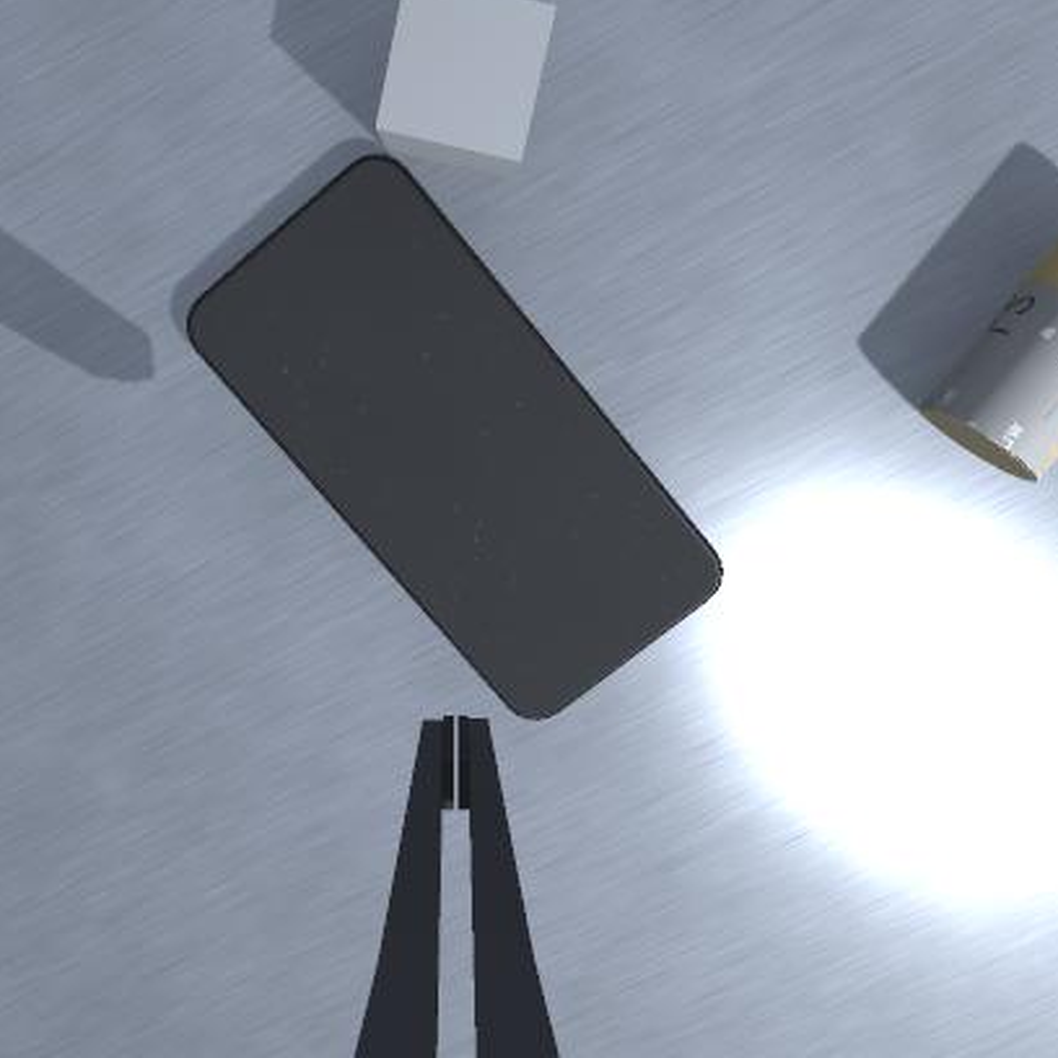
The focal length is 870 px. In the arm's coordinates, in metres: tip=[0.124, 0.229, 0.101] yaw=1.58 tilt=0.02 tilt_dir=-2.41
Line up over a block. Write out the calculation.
Block: pixel (462, 73)
Where the gripper would land: (458, 582)
Offset right in the image ≈ 0.002 m
Offset up in the image ≈ 0.129 m
Image right, in the arm's axes = (cos(yaw), sin(yaw)) = (cos(1.58), sin(1.58)) = (-0.009, 1.000)
Image up, in the arm's axes = (-sin(yaw), cos(yaw)) = (-1.000, -0.009)
Move = offset right × image right + offset up × image up = 0.002 × (-0.009, 1.000) + 0.129 × (-1.000, -0.009) = (-0.129, 0.001) m
New position = tip + move = (0.124, 0.229) + (-0.129, 0.001) = (-0.005, 0.230) m
Distance to move = √((-0.129)² + 0.001²) = 0.129 m
Lined up already (within 0.02 m)? 0.129 ≥ 0.02, so no
